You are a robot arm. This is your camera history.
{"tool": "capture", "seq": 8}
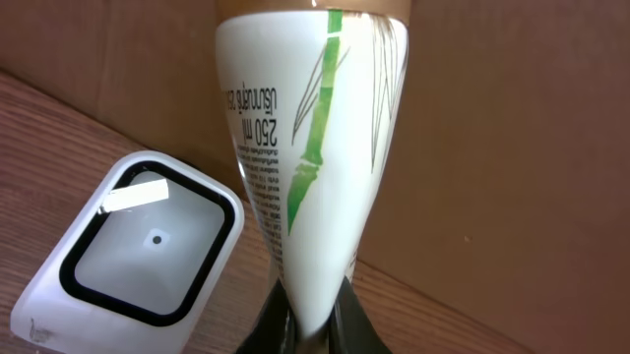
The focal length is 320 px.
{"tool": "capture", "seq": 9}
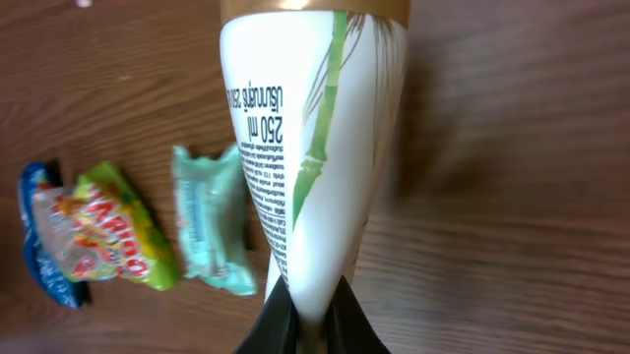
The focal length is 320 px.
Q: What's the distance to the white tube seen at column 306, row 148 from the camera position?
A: The estimated depth of the white tube seen at column 306, row 148 from the camera is 67 millimetres.
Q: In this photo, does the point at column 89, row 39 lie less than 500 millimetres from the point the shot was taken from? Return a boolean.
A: True
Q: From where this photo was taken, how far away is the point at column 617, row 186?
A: As far as I can tell, the point at column 617, row 186 is 175 millimetres from the camera.
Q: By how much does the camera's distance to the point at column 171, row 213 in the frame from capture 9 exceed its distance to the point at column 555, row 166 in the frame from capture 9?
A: Depth-wise, the point at column 171, row 213 in the frame from capture 9 exceeds the point at column 555, row 166 in the frame from capture 9 by 134 millimetres.
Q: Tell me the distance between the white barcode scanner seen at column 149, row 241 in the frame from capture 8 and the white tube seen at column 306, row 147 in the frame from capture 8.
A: The distance from the white barcode scanner seen at column 149, row 241 in the frame from capture 8 to the white tube seen at column 306, row 147 in the frame from capture 8 is 161 millimetres.
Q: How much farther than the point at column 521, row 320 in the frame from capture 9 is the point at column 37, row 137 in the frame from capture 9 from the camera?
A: The camera's distance to the point at column 37, row 137 in the frame from capture 9 is greater than its distance to the point at column 521, row 320 in the frame from capture 9 by 182 millimetres.
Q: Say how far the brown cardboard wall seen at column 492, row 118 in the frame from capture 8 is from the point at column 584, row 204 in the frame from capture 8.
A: The Euclidean distance from the brown cardboard wall seen at column 492, row 118 in the frame from capture 8 to the point at column 584, row 204 in the frame from capture 8 measures 114 millimetres.
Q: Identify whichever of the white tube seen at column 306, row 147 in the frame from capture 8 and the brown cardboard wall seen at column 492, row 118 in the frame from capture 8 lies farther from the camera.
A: Of the white tube seen at column 306, row 147 in the frame from capture 8 and the brown cardboard wall seen at column 492, row 118 in the frame from capture 8, the camera is farther from the brown cardboard wall.
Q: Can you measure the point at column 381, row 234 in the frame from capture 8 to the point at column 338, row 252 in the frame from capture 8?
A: The point at column 381, row 234 in the frame from capture 8 and the point at column 338, row 252 in the frame from capture 8 sit about 264 millimetres from each other.
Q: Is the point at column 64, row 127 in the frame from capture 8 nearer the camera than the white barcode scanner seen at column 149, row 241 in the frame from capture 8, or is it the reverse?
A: Weighing the point at column 64, row 127 in the frame from capture 8 against the white barcode scanner seen at column 149, row 241 in the frame from capture 8 for camera distance, the nearer is the white barcode scanner seen at column 149, row 241 in the frame from capture 8.
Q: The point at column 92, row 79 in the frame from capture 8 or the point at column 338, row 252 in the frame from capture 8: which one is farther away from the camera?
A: Between the point at column 92, row 79 in the frame from capture 8 and the point at column 338, row 252 in the frame from capture 8, the object deeper in the scene is the point at column 92, row 79 in the frame from capture 8.
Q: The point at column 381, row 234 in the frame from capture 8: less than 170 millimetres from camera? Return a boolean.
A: False
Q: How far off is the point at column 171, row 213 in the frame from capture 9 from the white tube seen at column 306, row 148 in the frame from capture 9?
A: The direct distance between the white tube seen at column 306, row 148 in the frame from capture 9 and the point at column 171, row 213 in the frame from capture 9 works out to 291 millimetres.
